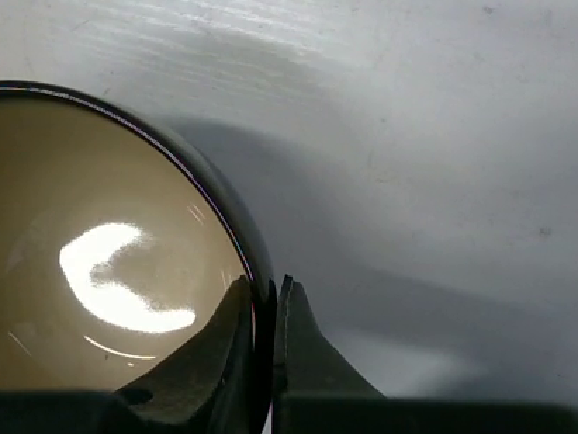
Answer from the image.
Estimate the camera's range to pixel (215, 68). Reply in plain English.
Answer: From the lens, pixel (215, 68) is about 18.0 centimetres away.
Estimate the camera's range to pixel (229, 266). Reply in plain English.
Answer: From the lens, pixel (229, 266) is about 15.1 centimetres away.
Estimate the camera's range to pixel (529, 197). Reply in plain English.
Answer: From the lens, pixel (529, 197) is about 17.0 centimetres away.
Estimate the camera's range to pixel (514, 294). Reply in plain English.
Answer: From the lens, pixel (514, 294) is about 17.9 centimetres away.
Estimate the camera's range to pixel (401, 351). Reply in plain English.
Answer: From the lens, pixel (401, 351) is about 19.2 centimetres away.
